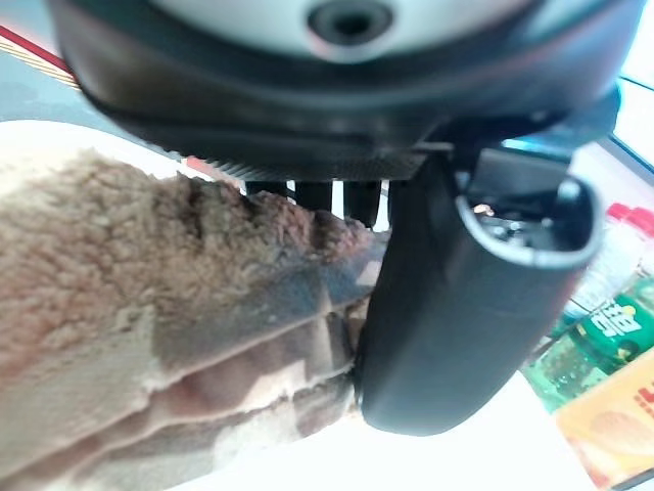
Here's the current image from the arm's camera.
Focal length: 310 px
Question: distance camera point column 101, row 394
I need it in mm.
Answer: Roughly 75 mm from the viewpoint.

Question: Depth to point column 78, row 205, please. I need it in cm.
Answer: I'd estimate 7.5 cm.

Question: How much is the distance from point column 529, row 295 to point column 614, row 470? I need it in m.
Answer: About 0.288 m apart.

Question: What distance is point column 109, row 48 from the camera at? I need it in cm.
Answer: Estimated at 4.6 cm.

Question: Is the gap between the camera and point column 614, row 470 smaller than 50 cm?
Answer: Yes

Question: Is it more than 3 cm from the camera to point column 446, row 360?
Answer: Yes

